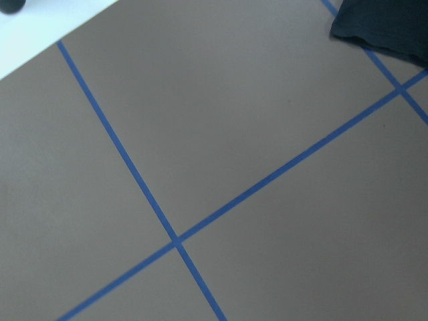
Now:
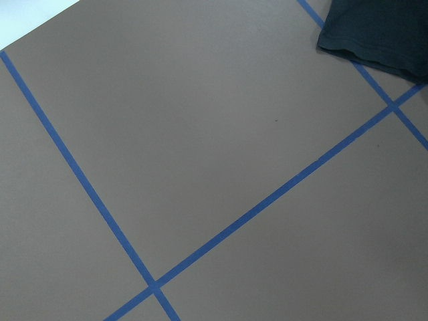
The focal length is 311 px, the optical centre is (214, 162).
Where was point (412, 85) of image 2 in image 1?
[421, 69]
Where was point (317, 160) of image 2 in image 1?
[325, 137]
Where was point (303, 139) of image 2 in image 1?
[313, 118]
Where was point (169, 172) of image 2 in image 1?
[192, 145]
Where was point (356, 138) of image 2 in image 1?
[363, 118]
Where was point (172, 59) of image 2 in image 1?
[199, 47]
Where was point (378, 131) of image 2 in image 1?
[385, 112]
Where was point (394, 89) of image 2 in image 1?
[402, 73]
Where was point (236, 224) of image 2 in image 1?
[249, 191]
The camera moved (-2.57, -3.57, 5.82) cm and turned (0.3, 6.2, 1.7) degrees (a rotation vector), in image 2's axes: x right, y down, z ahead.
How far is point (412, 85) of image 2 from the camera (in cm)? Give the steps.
In image 1: (421, 69)
Lens distortion: small
Corrected for the turn = (421, 69) rotated by (-0.3, -6.2, -1.7) degrees = (373, 71)
Disparity in x = 373 - 412 = -39 px
Pixels from centre = 373 - 214 = 159 px
Depth = (focal length × move right - pixels from centre × move ahead) / disparity = (311 × (-2.57) - 159 × 5.82) / (-39) = (-799.27 - 925.38) / (-39) = -1724.65 / (-39) = 44.2 cm
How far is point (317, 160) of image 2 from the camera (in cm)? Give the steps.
In image 1: (325, 137)
Lens distortion: small
Corrected for the turn = (325, 137) rotated by (-0.3, -6.2, -1.7) degrees = (288, 137)
Disparity in x = 288 - 317 = -29 px
Pixels from centre = 288 - 214 = 74 px
Depth = (focal length × move right - pixels from centre × move ahead) / disparity = (311 × (-2.57) - 74 × 5.82) / (-29) = (-799.27 - 430.68) / (-29) = -1229.95 / (-29) = 42.4 cm
